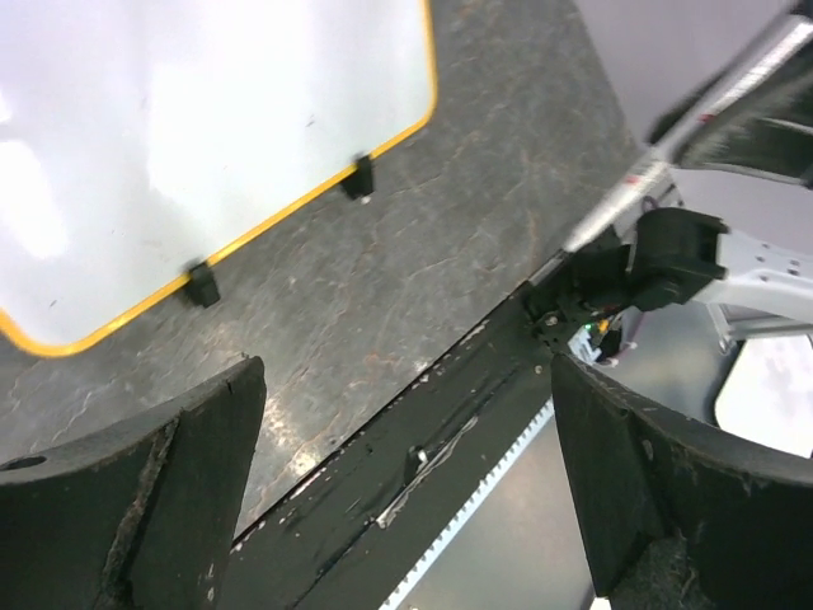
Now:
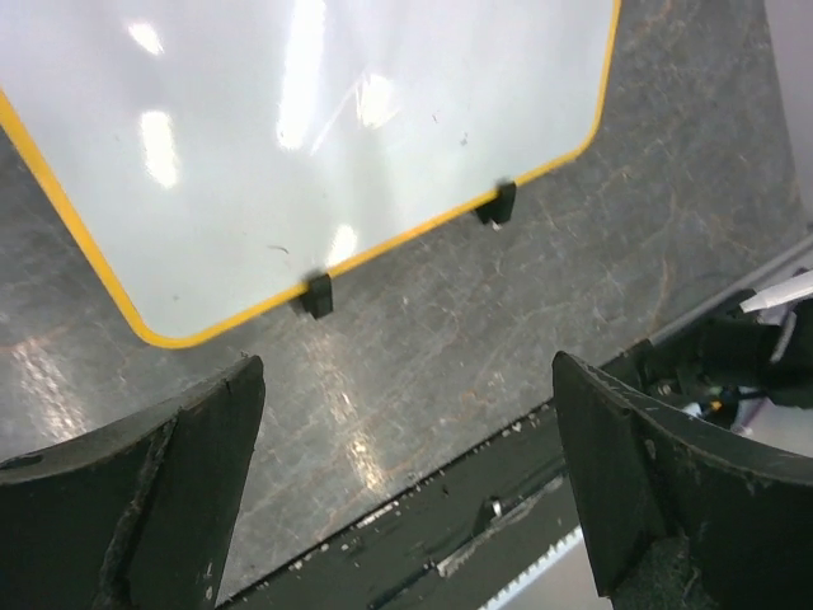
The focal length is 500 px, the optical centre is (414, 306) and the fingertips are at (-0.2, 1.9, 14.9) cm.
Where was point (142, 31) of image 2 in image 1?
out of view
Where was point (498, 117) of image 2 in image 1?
[338, 96]
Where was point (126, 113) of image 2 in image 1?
out of view
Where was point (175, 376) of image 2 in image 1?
[73, 388]
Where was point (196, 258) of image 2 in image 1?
[66, 261]
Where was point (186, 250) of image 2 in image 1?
[54, 255]
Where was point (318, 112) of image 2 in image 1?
[161, 110]
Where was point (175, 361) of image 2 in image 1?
[70, 372]
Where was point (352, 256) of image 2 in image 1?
[229, 242]
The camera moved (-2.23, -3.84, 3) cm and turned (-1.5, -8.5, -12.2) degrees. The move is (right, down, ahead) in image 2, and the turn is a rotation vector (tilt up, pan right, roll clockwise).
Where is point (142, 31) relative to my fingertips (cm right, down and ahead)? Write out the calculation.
In image 1: out of view, so can't triangulate
Estimated depth ≈ 18.3 cm
Right of the camera ≈ -10.1 cm
Down from the camera ≈ -10.2 cm
Offset = (right, down, depth) − fingertips = (-10.1, -10.2, 18.3) − (-0.2, 1.9, 14.9) = (-9.9, -12.1, 3.4) cm
If I closed now, would that point be between the fingertips? no
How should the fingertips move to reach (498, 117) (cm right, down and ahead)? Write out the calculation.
In image 1: (338, 96)
Lens distortion: small
With the camera's turn undone = (338, 96) rotated by (1.5, 8.5, 12.2) degrees = (459, 78)
Parallax in x = 459 − 498 = -39 px
Pixels from centre = 459 − 414 = 45 px
Depth = (focal length × move right − pixels from centre × move ahead) ÷ parallax = (500 × (-2.23) − 45 × 3) ÷ (-39) = (-1115 − 135) ÷ (-39) = -1250 ÷ (-39) = 32.1 cm
Right of the camera = (x − centre x) × depth ÷ focal length = (498 − 414) × 32.1 ÷ 500 = 5.4 cm
Down from the camera = (y − centre y) × depth ÷ focal length = (117 − 306) × 32.1 ÷ 500 = -12.1 cm
Offset = (right, down, depth) − fingertips = (5.4, -12.1, 32.1) − (-0.2, 1.9, 14.9) = (5.6, -14.0, 17.2) cm
If I closed now, would that point be between the fingertips? no
